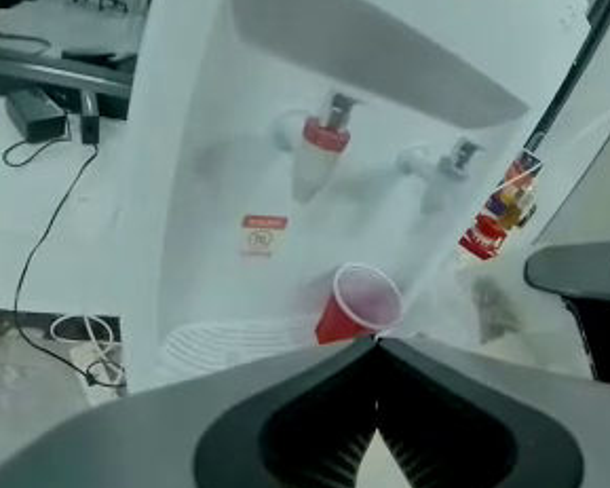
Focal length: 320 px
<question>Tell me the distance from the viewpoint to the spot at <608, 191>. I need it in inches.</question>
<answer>34.4</answer>
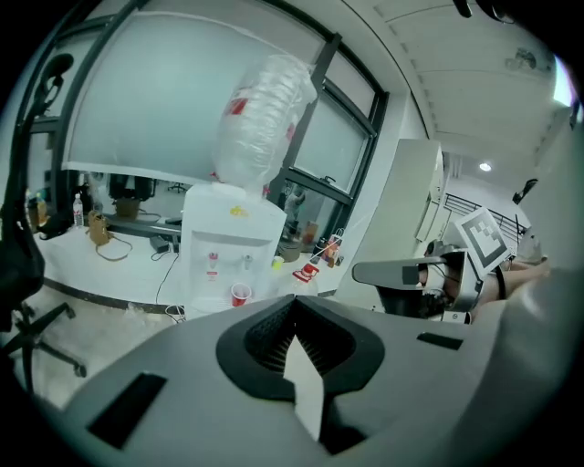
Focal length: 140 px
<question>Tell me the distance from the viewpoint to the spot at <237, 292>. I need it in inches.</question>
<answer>19.0</answer>
